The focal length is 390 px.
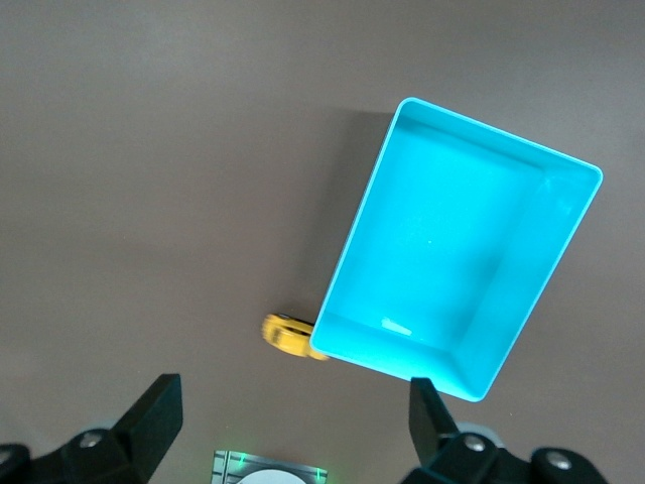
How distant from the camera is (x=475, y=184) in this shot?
0.53 m

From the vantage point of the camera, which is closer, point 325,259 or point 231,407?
point 325,259

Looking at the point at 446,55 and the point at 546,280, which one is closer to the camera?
the point at 546,280

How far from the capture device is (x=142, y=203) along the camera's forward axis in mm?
552

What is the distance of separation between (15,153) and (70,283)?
19.8 cm

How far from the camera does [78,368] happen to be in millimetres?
632

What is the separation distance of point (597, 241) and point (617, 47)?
24.9 centimetres

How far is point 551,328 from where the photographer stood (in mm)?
583

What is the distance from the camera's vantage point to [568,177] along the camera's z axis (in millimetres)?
468

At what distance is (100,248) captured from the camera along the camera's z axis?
57.3cm

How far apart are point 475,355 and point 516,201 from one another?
8.70 inches

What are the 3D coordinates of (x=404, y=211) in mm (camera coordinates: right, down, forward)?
(111, -45, 541)

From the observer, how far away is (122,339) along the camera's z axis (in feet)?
2.02

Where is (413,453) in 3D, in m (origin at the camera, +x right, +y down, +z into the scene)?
(0.150, 0.355, 0.655)

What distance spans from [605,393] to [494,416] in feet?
0.57

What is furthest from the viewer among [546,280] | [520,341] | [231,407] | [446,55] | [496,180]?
[231,407]

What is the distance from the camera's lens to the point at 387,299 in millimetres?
579

